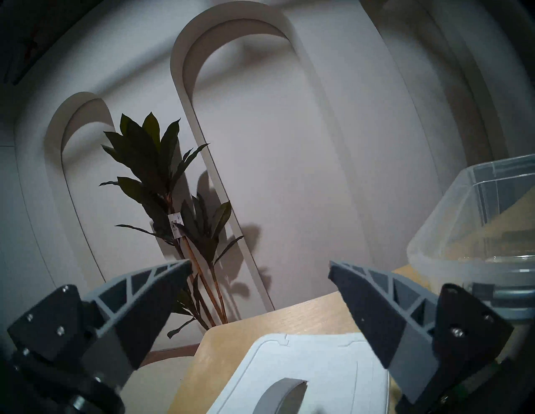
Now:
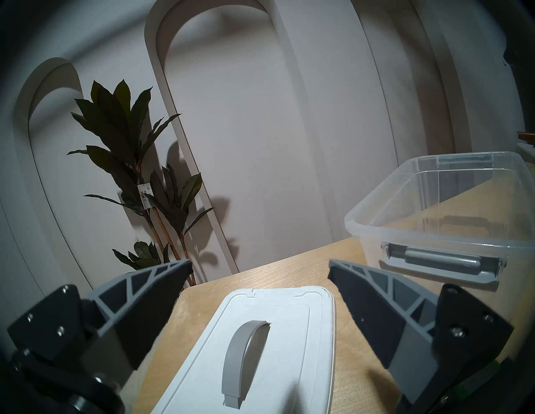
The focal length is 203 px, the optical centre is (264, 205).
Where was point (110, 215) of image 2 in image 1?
[142, 244]
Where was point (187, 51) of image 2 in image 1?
[213, 84]
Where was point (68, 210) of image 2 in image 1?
[102, 239]
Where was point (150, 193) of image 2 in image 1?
[181, 222]
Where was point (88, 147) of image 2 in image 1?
[119, 178]
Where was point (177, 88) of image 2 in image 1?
[206, 120]
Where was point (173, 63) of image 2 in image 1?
[200, 95]
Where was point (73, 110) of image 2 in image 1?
[104, 142]
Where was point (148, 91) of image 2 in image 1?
[176, 123]
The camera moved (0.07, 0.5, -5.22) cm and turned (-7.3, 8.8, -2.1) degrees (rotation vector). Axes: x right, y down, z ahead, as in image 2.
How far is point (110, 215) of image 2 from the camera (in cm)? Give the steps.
Same point in image 1: (142, 244)
Lens distortion: too large to triangulate
Depth by eye ≈ 139.8 cm
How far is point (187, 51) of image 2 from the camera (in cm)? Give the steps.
Same point in image 1: (213, 84)
Lens distortion: too large to triangulate
Depth by eye ≈ 119.4 cm
